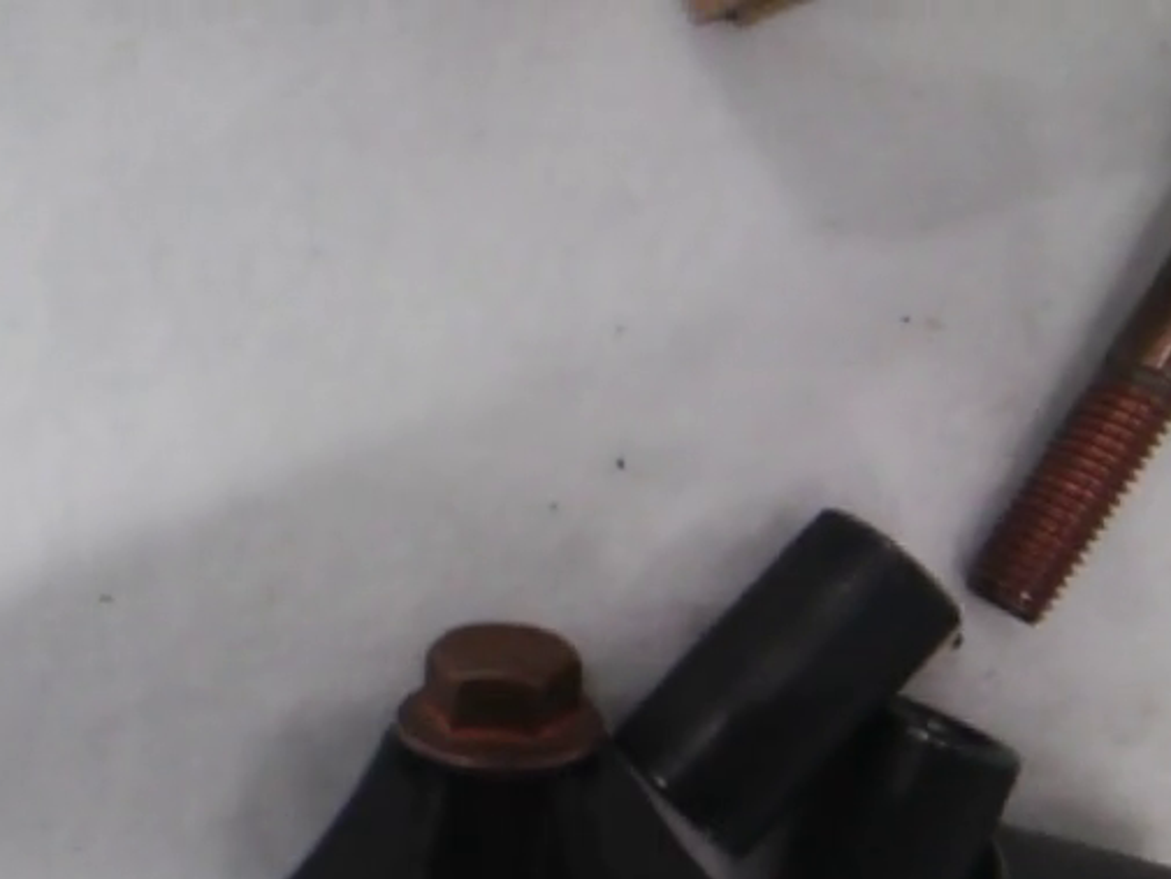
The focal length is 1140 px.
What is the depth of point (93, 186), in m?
0.104
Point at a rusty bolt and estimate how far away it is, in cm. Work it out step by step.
Pixel: (499, 706)
Edge pixels: (411, 698), (585, 698)
Span in the image = 585 − 411 = 174 px
True span ≈ 1.7 cm
Distance from the camera = focal length × true span / span in the image = 1140 × 1.7 / 174 = 11.1 cm
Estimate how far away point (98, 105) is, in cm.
10.3
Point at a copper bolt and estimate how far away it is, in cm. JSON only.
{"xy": [1160, 360], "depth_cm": 11.7}
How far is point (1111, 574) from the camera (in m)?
0.134
